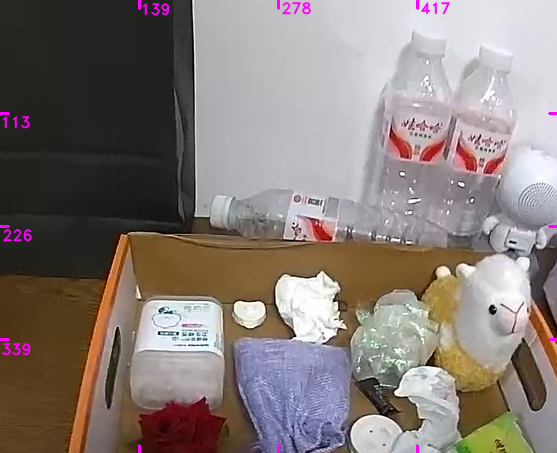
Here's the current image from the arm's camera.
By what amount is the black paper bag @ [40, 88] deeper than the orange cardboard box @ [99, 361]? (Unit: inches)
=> The depth of the black paper bag @ [40, 88] minus the depth of the orange cardboard box @ [99, 361] comes out to 2.9 in.
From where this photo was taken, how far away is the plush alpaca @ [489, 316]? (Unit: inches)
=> The z-distance from the camera to the plush alpaca @ [489, 316] is 13.8 in.
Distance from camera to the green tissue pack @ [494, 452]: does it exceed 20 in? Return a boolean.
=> false
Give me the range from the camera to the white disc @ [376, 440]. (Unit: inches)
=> Relative to the camera, the white disc @ [376, 440] sits at a depth of 13.8 in.
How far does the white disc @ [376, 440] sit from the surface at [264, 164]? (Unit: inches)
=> The surface at [264, 164] and the white disc @ [376, 440] sit about 12.1 in from each other.
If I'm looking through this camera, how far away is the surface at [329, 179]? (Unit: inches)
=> The distance from the camera to the surface at [329, 179] comes out to 22.6 in.
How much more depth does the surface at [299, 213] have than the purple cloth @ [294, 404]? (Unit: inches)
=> The distance from the camera to the surface at [299, 213] exceeds that to the purple cloth @ [294, 404] by 6.1 in.
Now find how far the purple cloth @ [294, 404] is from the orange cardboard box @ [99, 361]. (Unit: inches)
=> Taking depth into account, the orange cardboard box @ [99, 361] and the purple cloth @ [294, 404] are 5.0 in apart.
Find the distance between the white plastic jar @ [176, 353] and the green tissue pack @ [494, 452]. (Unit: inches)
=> The estimated distance from the green tissue pack @ [494, 452] to the white plastic jar @ [176, 353] is 9.0 in.
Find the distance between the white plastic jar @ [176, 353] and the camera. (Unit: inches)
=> The white plastic jar @ [176, 353] appears at a camera distance of 14.0 in.
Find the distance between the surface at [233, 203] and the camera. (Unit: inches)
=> The z-distance from the camera to the surface at [233, 203] is 20.4 in.
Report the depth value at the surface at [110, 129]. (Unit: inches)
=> The distance between the lens and the surface at [110, 129] is 16.1 in.
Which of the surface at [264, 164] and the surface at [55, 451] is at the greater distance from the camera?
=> Of the two, the surface at [264, 164] and the surface at [55, 451], the farther is the surface at [264, 164].
